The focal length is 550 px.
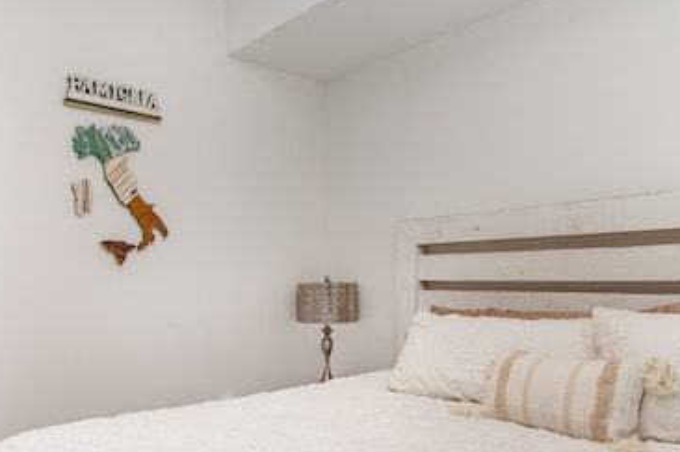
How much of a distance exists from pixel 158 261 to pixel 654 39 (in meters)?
2.19

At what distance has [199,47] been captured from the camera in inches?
113

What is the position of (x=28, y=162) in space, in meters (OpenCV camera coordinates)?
(-1.28, -0.26, 2.17)

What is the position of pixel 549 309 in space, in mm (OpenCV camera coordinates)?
(851, 358, 2392)

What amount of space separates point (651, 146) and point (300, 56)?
1.72 meters

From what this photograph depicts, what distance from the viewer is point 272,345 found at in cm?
309

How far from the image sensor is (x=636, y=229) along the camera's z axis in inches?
85.3

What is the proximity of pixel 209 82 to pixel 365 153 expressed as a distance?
0.94m

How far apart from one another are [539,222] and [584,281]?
30 cm

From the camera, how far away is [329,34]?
2.83 meters

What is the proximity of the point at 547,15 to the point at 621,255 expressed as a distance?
41.8 inches

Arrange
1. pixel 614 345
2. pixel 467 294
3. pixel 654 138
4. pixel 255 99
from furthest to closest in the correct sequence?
pixel 255 99 > pixel 467 294 > pixel 654 138 > pixel 614 345

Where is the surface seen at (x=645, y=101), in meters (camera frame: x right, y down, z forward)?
(1.10, -0.44, 2.25)

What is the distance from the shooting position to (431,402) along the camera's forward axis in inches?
78.2

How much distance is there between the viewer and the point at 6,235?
2.07 meters

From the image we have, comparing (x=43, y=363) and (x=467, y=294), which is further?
(x=467, y=294)

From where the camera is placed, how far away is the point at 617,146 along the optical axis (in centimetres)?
231

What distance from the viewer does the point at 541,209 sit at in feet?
7.93

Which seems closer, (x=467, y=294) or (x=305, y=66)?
(x=467, y=294)

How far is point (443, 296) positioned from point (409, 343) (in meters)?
0.52

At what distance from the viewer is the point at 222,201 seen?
2.90 metres

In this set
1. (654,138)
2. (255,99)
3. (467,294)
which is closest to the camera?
(654,138)
